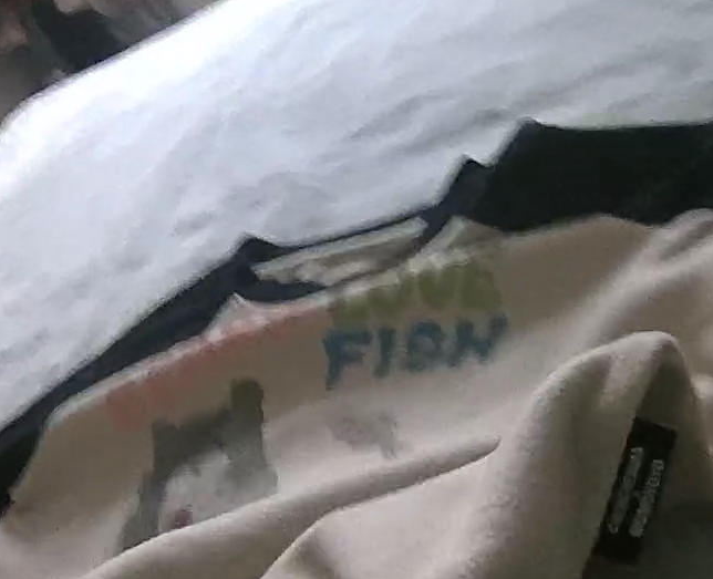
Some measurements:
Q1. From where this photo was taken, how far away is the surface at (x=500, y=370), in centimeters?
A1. The surface at (x=500, y=370) has a depth from the camera of 29.8 cm.

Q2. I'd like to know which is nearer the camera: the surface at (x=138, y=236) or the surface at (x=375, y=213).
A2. Of the surface at (x=138, y=236) and the surface at (x=375, y=213), the camera is closer to the surface at (x=375, y=213).

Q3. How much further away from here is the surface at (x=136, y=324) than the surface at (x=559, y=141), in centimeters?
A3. The camera's distance to the surface at (x=136, y=324) is greater than its distance to the surface at (x=559, y=141) by 15.5 cm.

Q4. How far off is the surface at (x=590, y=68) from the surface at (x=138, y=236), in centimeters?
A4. The vector from the surface at (x=138, y=236) to the surface at (x=590, y=68) has a length of 38.4 cm.

